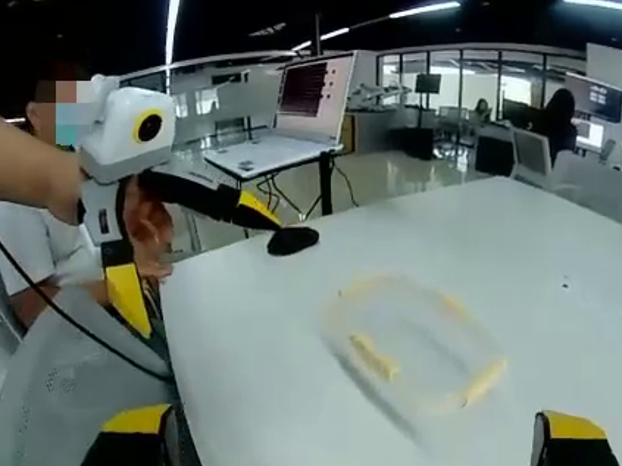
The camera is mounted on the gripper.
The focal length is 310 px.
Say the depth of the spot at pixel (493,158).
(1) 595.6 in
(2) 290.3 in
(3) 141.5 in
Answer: 3
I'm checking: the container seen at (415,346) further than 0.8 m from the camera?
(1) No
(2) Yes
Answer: 1
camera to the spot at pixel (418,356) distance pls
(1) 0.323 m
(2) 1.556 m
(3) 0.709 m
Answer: 1
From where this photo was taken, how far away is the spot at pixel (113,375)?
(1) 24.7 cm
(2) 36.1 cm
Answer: 1
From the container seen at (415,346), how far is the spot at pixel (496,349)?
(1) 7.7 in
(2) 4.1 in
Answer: 2
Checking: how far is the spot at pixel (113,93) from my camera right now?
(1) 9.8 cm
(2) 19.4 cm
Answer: 2
